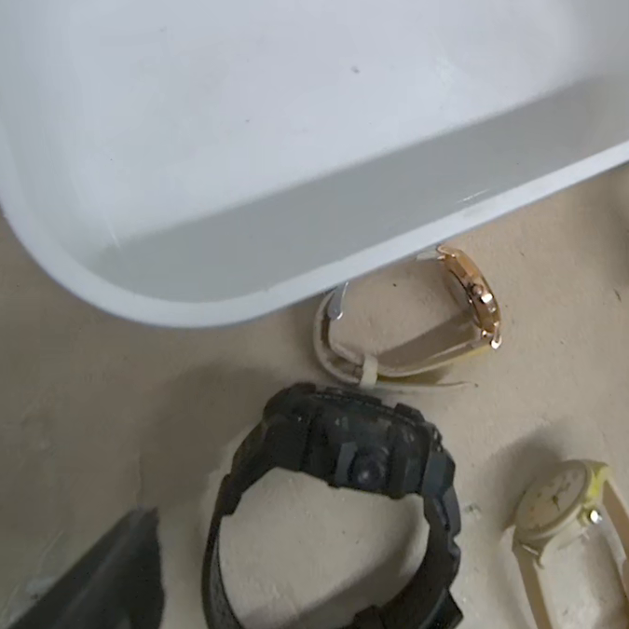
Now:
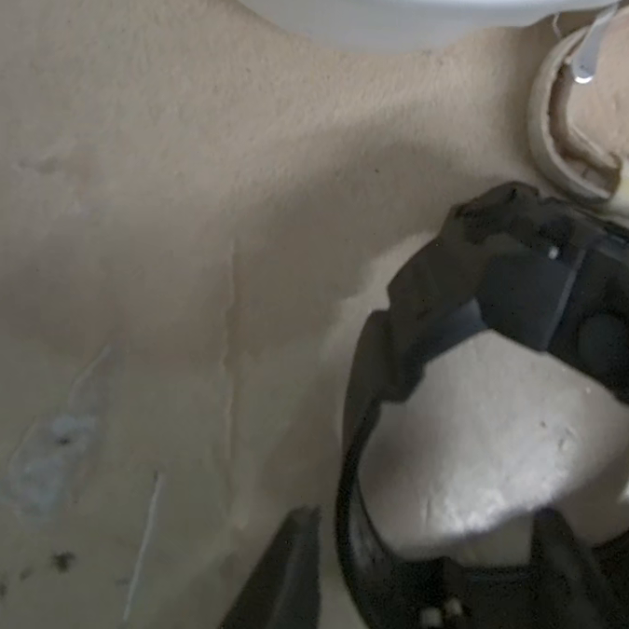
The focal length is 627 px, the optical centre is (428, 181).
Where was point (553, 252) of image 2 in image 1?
[299, 418]
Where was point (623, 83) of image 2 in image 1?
[373, 310]
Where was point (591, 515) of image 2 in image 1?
[378, 586]
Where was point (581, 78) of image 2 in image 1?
[337, 316]
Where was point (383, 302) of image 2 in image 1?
[229, 469]
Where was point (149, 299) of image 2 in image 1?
[87, 494]
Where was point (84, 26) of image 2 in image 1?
[45, 335]
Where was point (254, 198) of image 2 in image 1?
[151, 419]
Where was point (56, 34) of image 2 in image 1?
[28, 343]
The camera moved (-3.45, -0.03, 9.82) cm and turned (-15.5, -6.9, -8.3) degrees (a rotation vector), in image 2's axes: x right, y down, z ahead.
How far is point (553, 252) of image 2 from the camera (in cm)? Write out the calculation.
In image 1: (299, 418)
Lens distortion: small, but non-square pixels can throw off triangulation
Estimated depth ≈ 7.9 cm
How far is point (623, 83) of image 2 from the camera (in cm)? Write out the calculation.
In image 1: (373, 310)
Lens distortion: small, but non-square pixels can throw off triangulation
Estimated depth ≈ 13.0 cm
